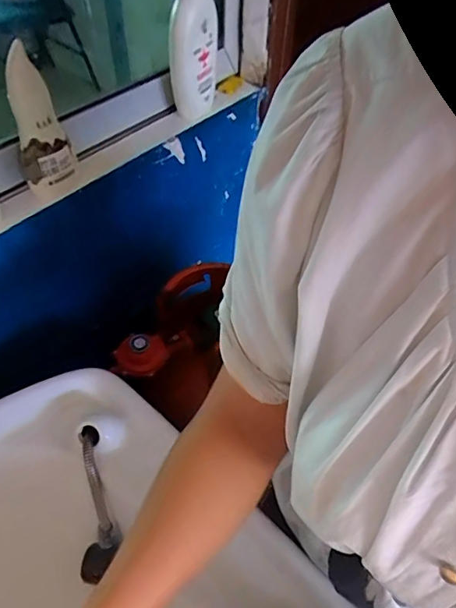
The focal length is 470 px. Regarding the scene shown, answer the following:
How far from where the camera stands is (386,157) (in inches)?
8.04

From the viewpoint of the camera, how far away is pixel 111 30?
2.309 meters

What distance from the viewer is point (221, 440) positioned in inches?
14.40

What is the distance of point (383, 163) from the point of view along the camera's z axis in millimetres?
205

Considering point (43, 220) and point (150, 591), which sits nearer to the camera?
point (150, 591)

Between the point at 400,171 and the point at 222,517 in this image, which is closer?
the point at 400,171

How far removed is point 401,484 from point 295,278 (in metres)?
0.117

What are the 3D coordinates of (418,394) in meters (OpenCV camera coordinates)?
(0.091, 0.044, 0.222)

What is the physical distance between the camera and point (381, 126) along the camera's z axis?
0.206 m

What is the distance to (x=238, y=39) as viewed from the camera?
86.1 centimetres

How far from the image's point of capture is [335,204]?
218 mm

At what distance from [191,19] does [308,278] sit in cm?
61.5

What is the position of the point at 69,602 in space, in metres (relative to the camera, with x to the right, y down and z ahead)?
(-0.206, 0.388, 0.594)

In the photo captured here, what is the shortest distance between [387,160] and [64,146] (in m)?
0.540

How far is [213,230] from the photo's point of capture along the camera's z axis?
981 millimetres

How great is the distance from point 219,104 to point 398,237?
2.293ft

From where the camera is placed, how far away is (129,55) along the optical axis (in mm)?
2513

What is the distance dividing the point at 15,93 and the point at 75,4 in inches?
76.15

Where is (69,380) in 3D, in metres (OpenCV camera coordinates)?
(-0.216, 0.106, 0.641)

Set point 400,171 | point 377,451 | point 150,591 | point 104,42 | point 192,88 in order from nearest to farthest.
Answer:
point 400,171, point 377,451, point 150,591, point 192,88, point 104,42

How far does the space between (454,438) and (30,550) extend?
571 mm

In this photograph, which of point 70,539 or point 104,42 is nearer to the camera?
point 70,539

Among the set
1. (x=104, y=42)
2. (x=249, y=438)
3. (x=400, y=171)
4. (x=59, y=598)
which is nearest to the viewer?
(x=400, y=171)
